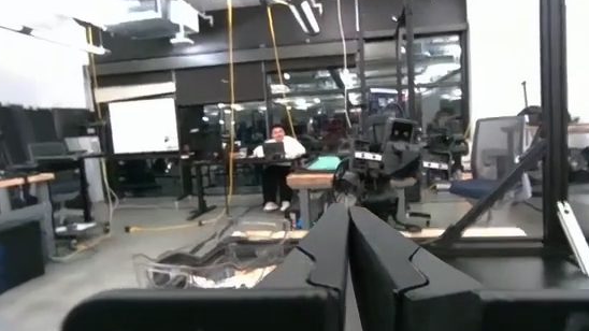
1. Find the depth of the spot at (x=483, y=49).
409.6 cm
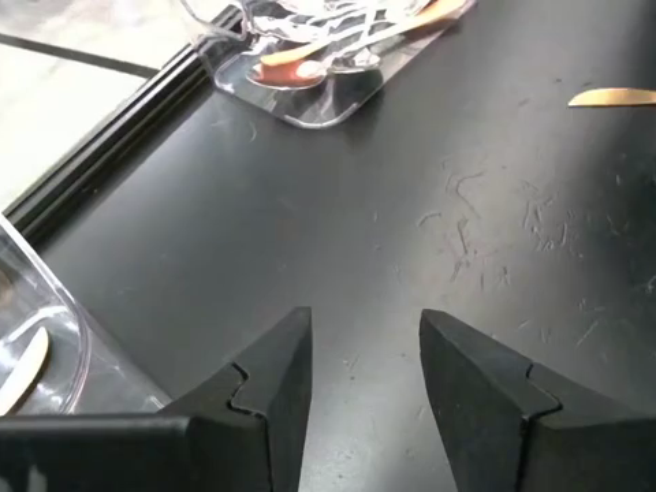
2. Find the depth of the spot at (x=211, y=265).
27.6 cm
